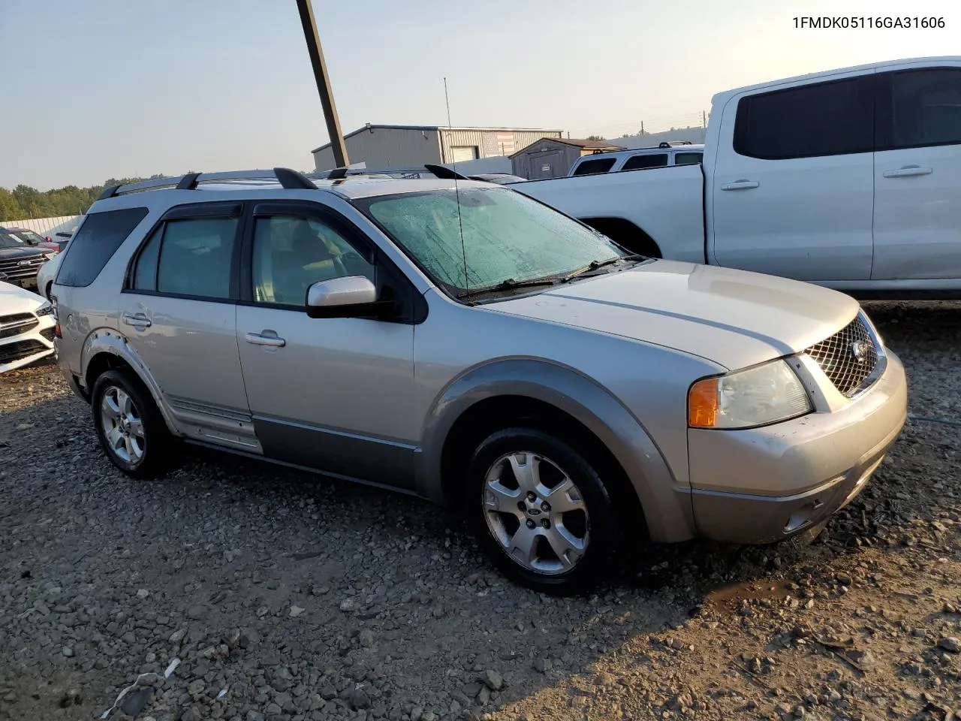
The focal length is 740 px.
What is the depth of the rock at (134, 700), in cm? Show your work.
Endpoints: (148, 686), (129, 716)
Physical span: about 12.6 cm
Span in pixels = sqrt((148 - 129)^2 + (716 - 686)^2) = 36 px
Depth = focal length * physical span / span in pixels = 740 * 12.6 / 36 = 259.0 cm
